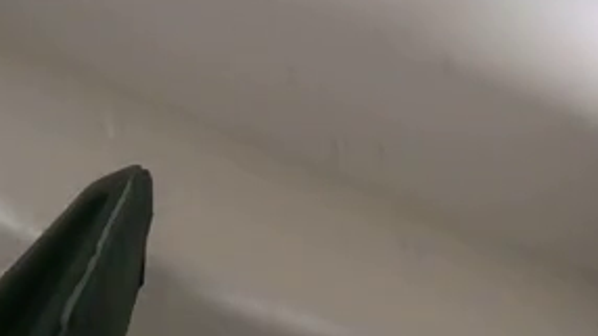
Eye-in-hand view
Input: Report the depth value at pixel (569, 44). Tell me briefly.
Output: Around 25.9 cm.
Input: What distance separates pixel (513, 67) from the camera? Answer in a sentence.
Output: The camera is 26.1 cm from pixel (513, 67).
Input: Let me know the depth of pixel (400, 186). Answer in a sentence.
Output: I'd estimate 27.1 cm.
Input: How far is pixel (136, 30) to pixel (233, 69)? Tell me briefly.
Output: Estimated: 3.7 cm.
Input: camera to pixel (233, 69) distance pls
Answer in a sentence.
Output: It's roughly 26.3 cm from the lens.
Input: Checking: how far is pixel (588, 69) from pixel (400, 186)? Tell me briefly.
Output: Looks like 8.7 cm.
Input: Work out how far pixel (588, 69) is from the camera's viewpoint. Tell me briefly.
Output: 26.1 cm, roughly.
Input: Where along the depth axis is pixel (132, 105), counting from the camera? Answer in a sentence.
Output: Pixel (132, 105) sits about 26.0 cm away.
